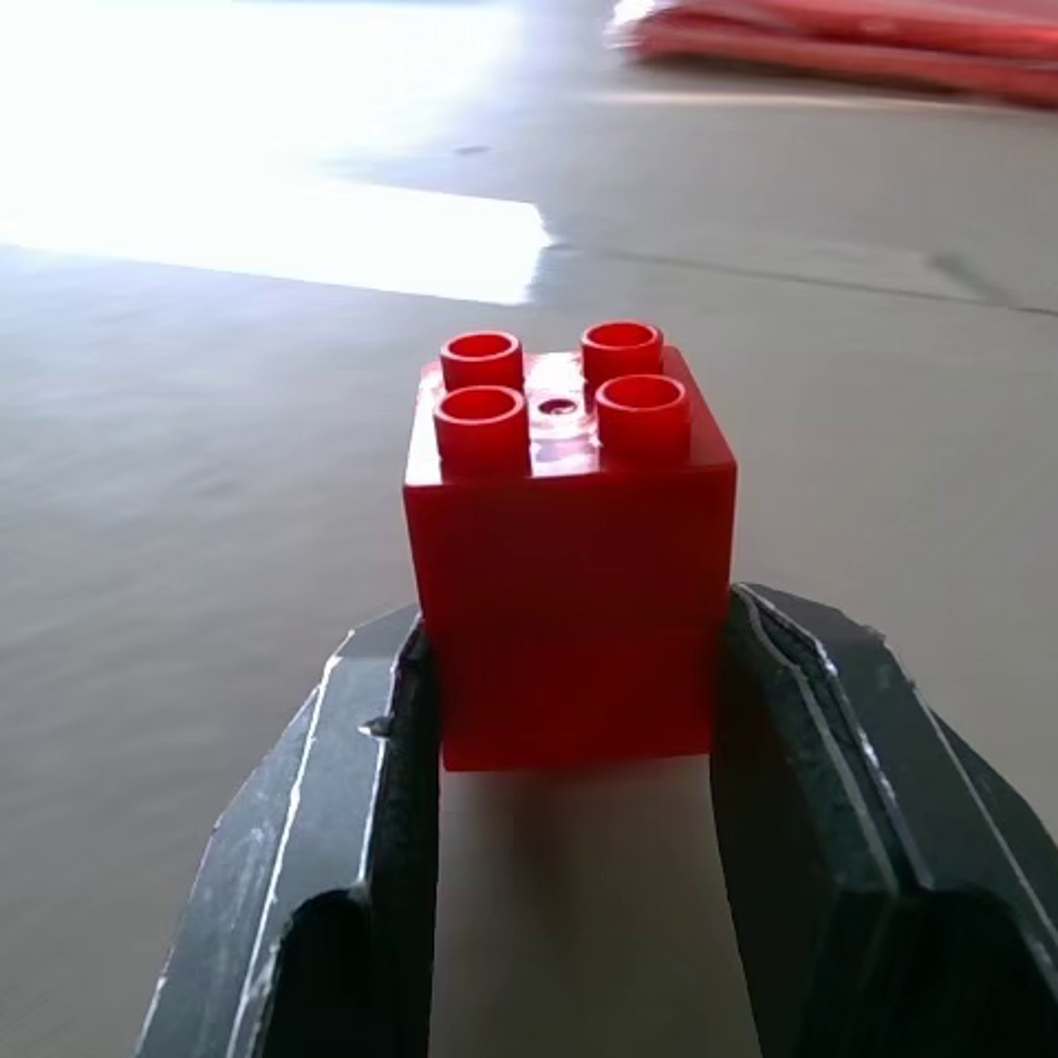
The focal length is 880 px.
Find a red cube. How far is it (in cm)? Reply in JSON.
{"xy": [569, 474], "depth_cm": 8.0}
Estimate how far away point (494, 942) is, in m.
0.091
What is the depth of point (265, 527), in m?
0.141
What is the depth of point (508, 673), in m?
0.089
